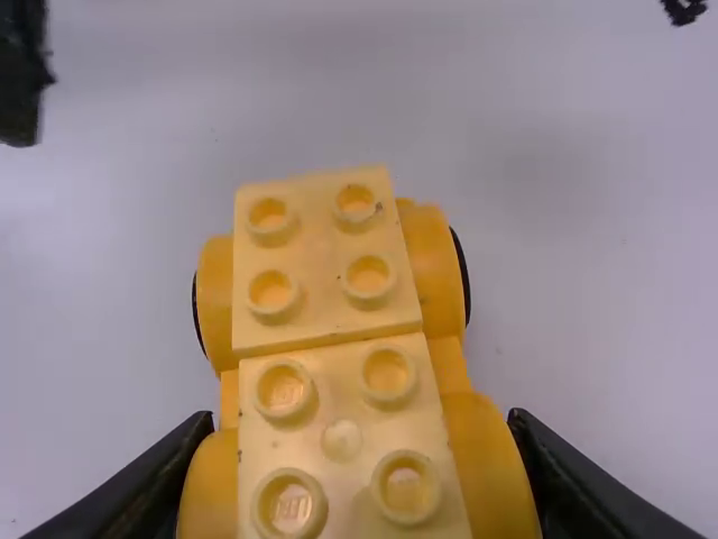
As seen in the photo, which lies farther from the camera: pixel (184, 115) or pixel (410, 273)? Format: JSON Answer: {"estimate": "pixel (184, 115)"}
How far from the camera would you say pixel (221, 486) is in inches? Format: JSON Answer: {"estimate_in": 2.8}
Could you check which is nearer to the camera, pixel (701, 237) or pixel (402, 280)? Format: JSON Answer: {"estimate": "pixel (402, 280)"}
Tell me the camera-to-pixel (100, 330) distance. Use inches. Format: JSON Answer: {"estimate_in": 5.0}
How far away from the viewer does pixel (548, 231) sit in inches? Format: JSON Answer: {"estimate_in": 5.4}
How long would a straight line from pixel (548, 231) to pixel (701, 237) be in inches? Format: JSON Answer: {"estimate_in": 1.8}
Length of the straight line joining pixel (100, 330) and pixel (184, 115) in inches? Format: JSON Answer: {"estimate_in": 4.3}
